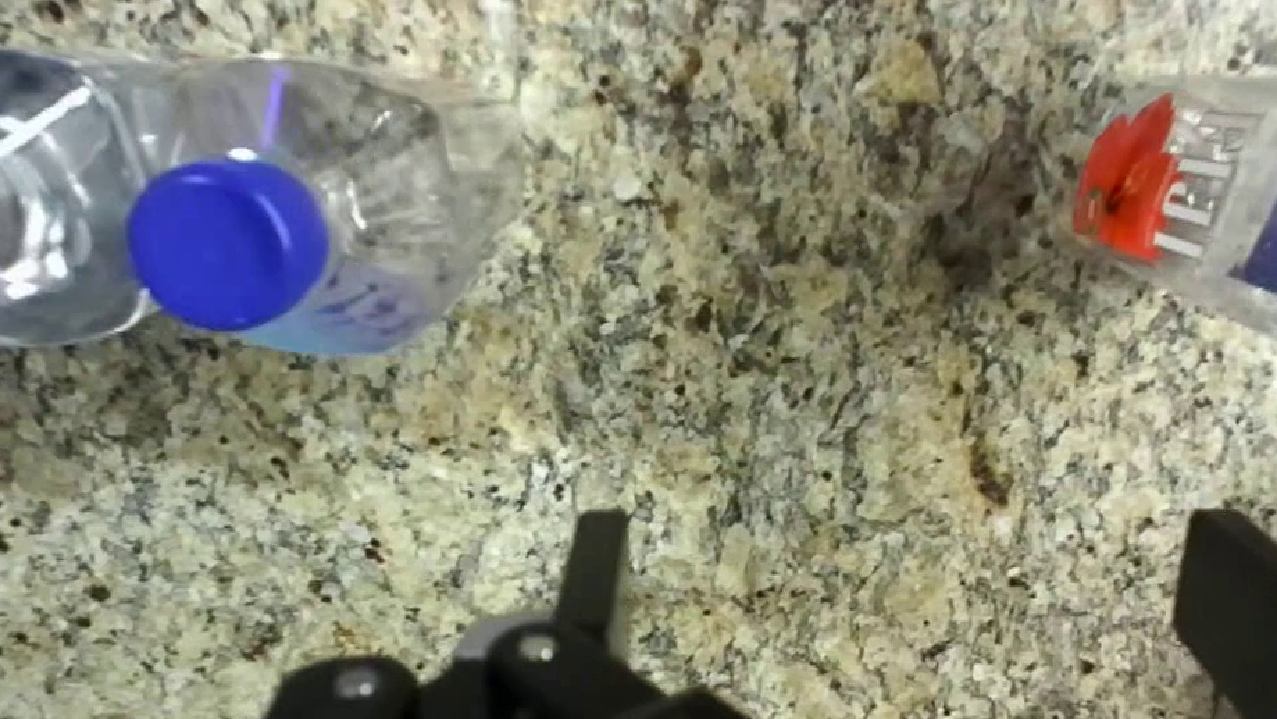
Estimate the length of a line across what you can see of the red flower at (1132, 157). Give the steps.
True size ≈ 4.4 cm
Opposite edges: (1110, 248), (1145, 107)
Size in the image = sqrt((1145 - 1110)^2 + (248 - 107)^2) = 145 px
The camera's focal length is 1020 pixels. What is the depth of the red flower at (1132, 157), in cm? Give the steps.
Distance from the camera = focal length * true size / size in the image = 1020 * 4.4 / 145 = 31.0 cm
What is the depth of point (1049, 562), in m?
0.412
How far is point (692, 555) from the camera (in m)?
0.402
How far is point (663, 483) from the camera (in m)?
0.391
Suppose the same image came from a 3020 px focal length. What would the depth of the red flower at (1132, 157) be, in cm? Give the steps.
Distance from the camera = focal length * true size / size in the image = 3020 * 4.4 / 145 = 91.6 cm
